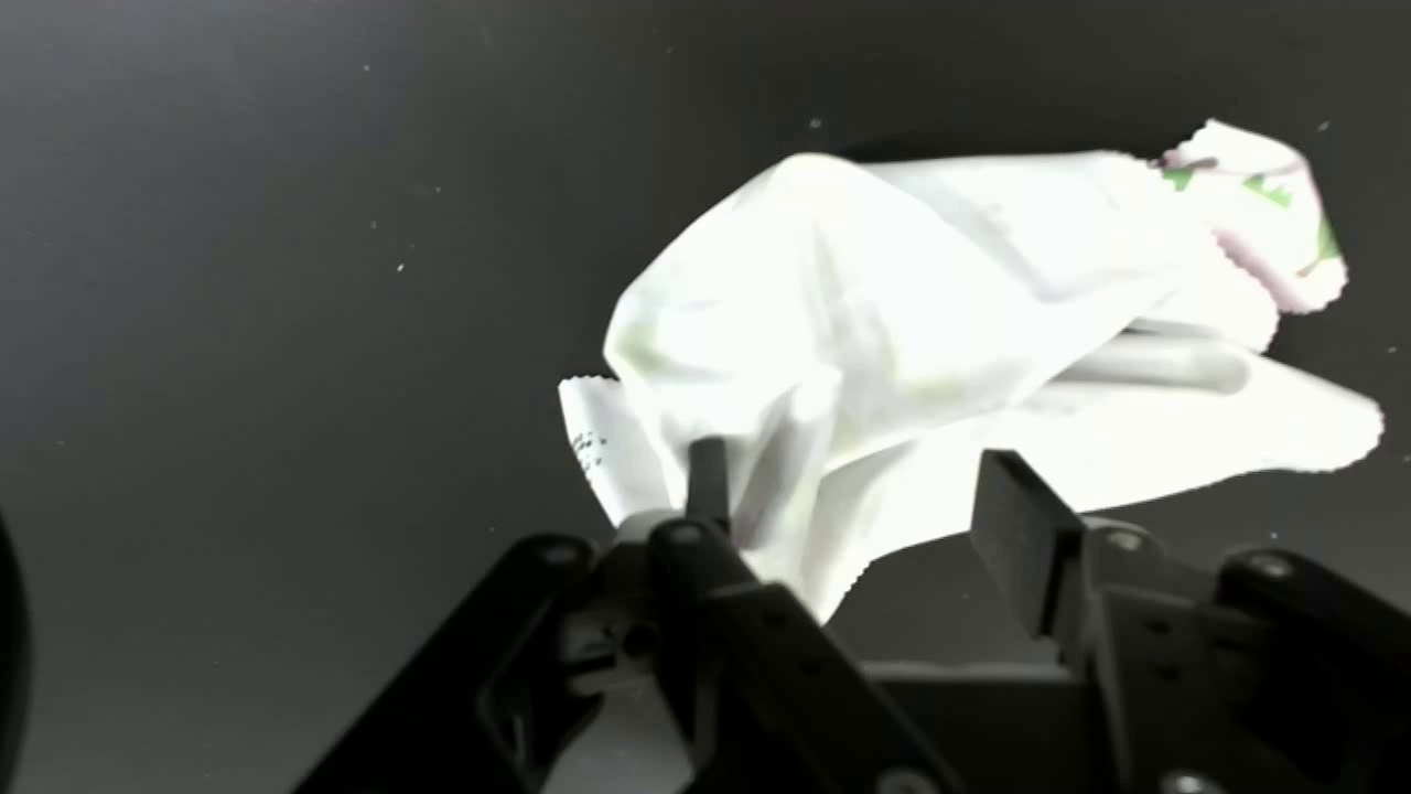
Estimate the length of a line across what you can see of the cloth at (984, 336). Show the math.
Actual size ≈ 18.2 cm
Edges: (575, 456), (1313, 240)
Size in pixels = √((1313 - 575)² + (456 - 240)²) = 769 px
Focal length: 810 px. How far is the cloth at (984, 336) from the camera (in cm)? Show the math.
Depth = focal length · actual size / size in pixels = 810 · 18.2 / 769 = 19.2 cm
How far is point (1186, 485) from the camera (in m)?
0.20
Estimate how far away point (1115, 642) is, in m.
0.09
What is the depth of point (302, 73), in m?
0.20
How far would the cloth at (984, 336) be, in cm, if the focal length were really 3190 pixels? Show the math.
Depth = focal length · actual size / size in pixels = 3190 · 18.2 / 769 = 75.5 cm
